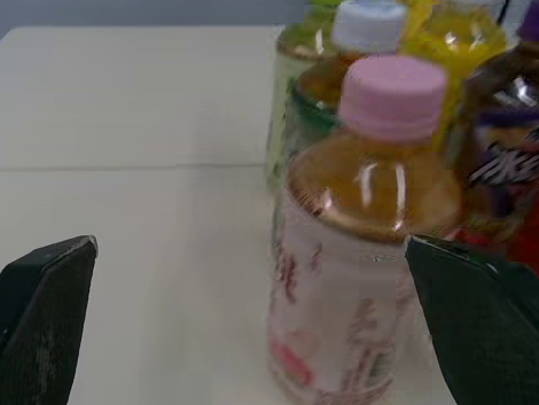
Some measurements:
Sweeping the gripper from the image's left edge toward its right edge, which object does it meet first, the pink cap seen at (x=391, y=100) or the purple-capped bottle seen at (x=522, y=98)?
The pink cap.
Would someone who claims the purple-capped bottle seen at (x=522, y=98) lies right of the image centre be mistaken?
No.
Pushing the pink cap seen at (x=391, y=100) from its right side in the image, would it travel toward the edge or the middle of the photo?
The middle.
